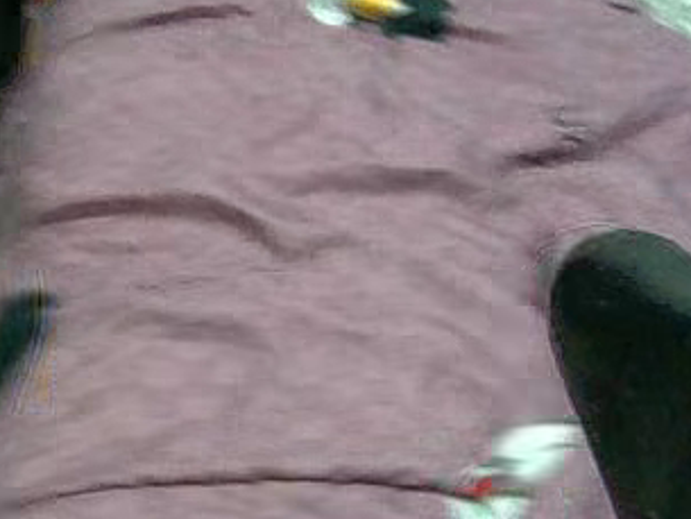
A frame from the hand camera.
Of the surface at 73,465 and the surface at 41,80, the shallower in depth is the surface at 73,465.
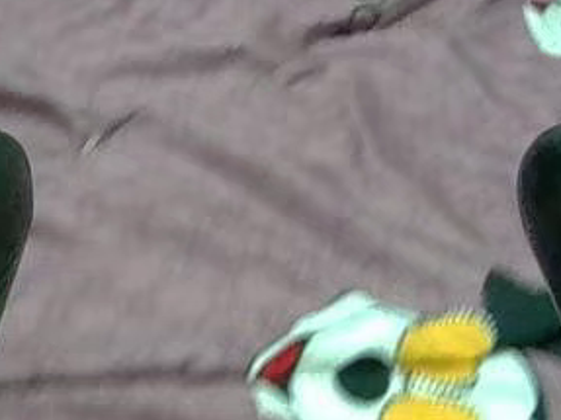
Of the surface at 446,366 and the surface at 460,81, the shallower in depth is the surface at 446,366.
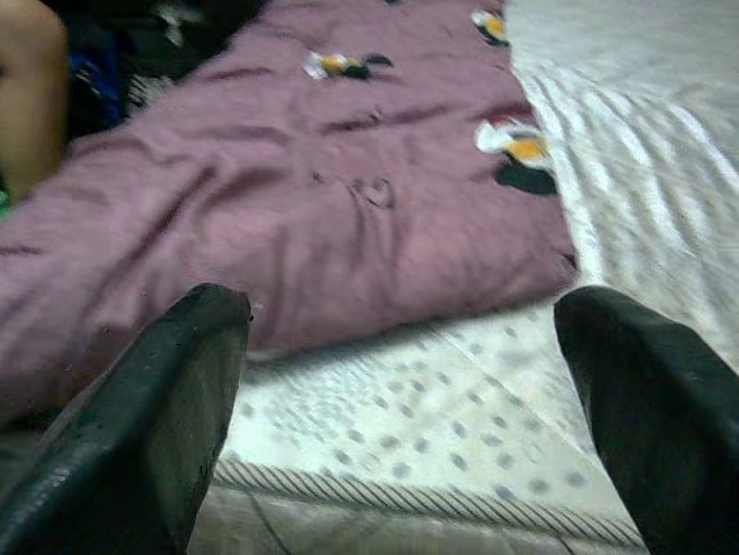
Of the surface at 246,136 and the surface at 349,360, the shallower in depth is the surface at 349,360.
